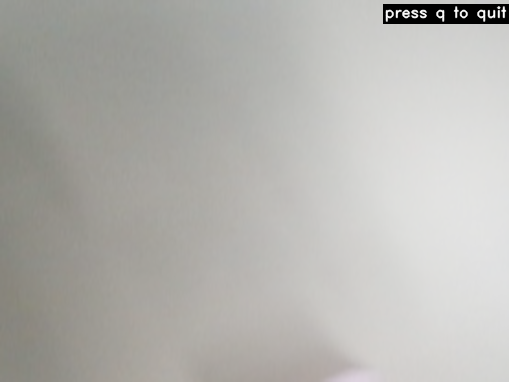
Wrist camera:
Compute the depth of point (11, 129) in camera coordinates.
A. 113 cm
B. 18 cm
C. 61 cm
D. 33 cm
D.

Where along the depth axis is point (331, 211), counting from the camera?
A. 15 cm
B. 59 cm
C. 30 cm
C.

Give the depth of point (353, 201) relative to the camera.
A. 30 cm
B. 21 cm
A.

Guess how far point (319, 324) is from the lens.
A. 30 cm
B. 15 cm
A.

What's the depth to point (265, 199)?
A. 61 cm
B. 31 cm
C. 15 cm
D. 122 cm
B.

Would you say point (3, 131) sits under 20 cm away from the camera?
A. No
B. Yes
A.

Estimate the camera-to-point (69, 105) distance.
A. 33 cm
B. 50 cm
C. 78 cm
A.

